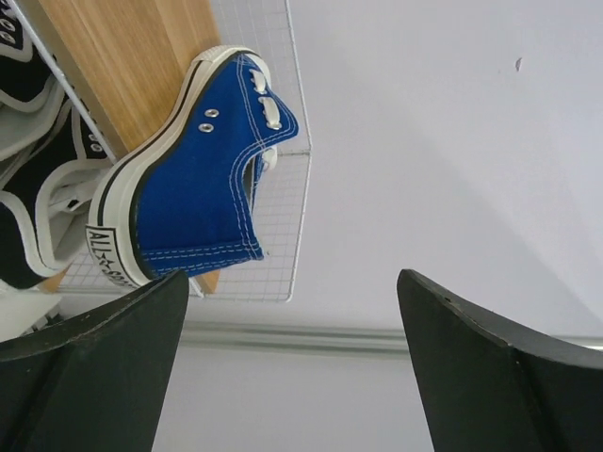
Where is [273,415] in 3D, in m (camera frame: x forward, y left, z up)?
(0.490, 0.037, -0.249)

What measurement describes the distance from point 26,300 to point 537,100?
30.09 inches

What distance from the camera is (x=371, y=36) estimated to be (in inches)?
15.22

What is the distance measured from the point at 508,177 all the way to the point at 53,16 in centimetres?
46.3

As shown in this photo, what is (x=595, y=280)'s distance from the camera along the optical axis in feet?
1.643

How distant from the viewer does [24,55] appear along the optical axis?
234 mm

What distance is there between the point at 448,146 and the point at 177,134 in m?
0.339

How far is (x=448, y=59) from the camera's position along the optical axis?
1.275ft

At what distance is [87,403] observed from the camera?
7.8 centimetres

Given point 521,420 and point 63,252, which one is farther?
point 63,252

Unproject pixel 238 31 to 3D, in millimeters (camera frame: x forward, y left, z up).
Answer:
(338, 58, 183)

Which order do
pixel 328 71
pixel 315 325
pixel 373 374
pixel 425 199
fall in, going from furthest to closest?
pixel 315 325 → pixel 373 374 → pixel 425 199 → pixel 328 71

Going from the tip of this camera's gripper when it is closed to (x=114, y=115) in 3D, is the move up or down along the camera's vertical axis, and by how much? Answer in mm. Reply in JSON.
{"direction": "up", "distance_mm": 79}

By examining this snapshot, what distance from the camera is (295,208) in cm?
40.1

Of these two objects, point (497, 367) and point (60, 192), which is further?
point (60, 192)

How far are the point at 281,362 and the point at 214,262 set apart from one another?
1.414 ft

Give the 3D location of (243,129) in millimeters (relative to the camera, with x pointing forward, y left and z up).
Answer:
(214, 34, 58)

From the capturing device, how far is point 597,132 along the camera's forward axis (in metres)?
0.407

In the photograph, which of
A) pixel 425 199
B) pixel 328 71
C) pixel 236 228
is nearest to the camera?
pixel 236 228

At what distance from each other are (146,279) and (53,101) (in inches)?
6.79

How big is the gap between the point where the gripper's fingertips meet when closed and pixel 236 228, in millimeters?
38

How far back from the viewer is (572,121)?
40.5 cm

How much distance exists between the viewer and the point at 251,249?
0.551ft

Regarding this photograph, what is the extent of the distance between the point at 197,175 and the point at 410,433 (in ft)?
1.498

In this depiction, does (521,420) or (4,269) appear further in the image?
(4,269)

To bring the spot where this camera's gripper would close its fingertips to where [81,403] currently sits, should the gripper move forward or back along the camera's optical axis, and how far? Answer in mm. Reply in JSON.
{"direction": "back", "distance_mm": 73}

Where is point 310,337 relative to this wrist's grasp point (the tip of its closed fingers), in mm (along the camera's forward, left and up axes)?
(429, -18, -150)
